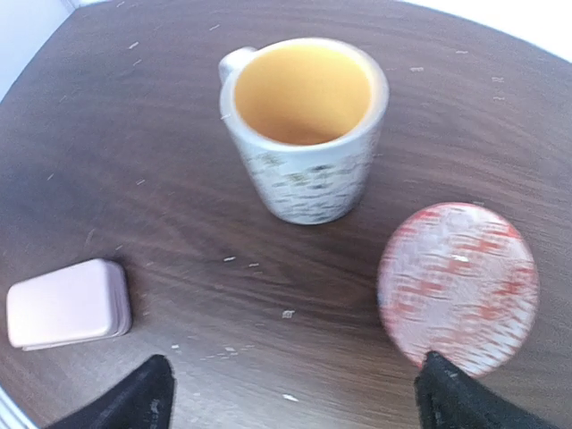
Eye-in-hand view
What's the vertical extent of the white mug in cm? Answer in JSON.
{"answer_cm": 11.9}
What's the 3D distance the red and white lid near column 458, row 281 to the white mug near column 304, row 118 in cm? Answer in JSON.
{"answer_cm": 16.1}
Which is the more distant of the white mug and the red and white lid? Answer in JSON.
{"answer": "white mug"}
